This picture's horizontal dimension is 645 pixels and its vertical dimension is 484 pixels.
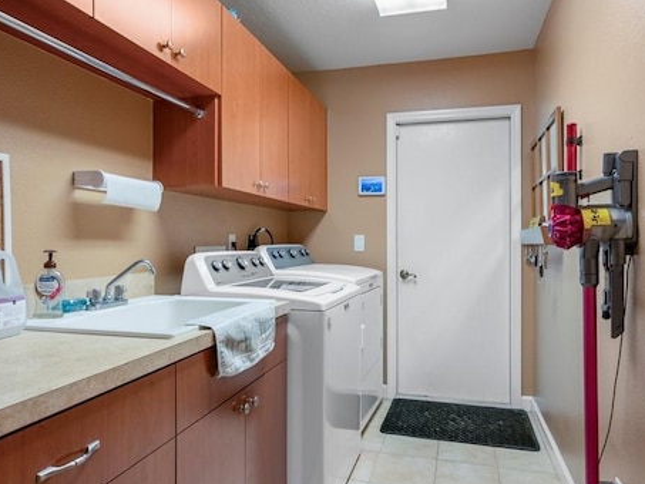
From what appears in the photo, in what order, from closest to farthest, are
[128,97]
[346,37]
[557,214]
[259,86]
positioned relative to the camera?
[557,214], [128,97], [259,86], [346,37]

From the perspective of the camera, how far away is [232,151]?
1.86m

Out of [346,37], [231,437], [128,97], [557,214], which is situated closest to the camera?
[557,214]

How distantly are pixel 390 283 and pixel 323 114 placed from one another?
1.31 metres

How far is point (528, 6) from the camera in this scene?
7.52ft

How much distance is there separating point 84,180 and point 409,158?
7.07ft

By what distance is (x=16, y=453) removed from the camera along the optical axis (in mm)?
663

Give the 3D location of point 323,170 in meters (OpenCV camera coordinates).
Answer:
(0.02, -0.51, 3.12)

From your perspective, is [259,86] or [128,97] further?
[259,86]

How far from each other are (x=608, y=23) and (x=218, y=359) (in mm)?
1612

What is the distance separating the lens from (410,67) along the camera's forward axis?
120 inches

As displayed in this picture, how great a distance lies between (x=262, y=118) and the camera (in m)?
2.15

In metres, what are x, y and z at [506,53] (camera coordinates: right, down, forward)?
(1.23, -1.25, 2.85)

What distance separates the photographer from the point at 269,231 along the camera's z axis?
297cm

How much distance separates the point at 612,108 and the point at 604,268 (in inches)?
21.1

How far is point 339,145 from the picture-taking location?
3181mm

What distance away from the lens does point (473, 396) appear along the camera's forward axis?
2.91 m

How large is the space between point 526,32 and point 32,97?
2.56 metres

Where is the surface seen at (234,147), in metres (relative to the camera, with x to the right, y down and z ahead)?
(-0.37, -0.40, 1.87)

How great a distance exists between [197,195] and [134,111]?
0.50 m

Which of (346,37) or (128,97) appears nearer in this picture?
(128,97)

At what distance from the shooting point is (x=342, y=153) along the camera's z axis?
10.4 ft

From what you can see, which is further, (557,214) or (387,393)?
(387,393)
